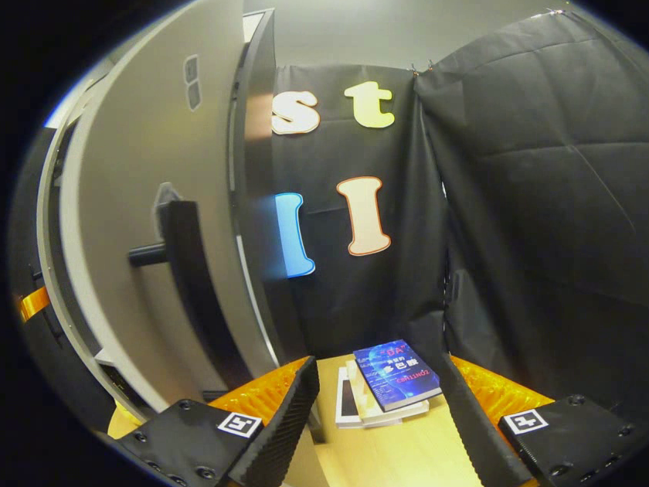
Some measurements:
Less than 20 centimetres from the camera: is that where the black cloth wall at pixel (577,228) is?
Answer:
no
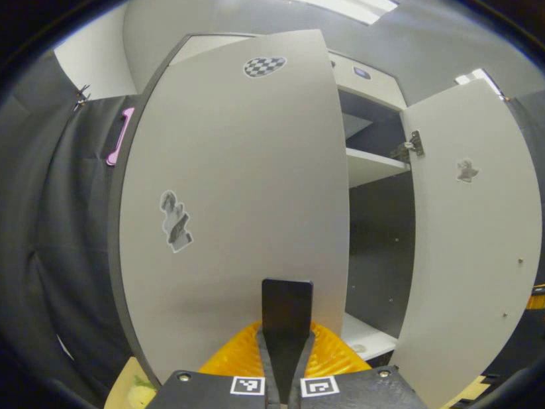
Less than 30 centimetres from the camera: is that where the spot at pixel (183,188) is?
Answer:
yes
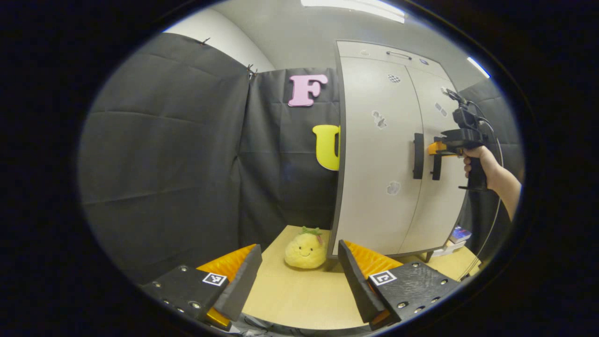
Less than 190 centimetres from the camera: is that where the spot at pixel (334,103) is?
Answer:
yes
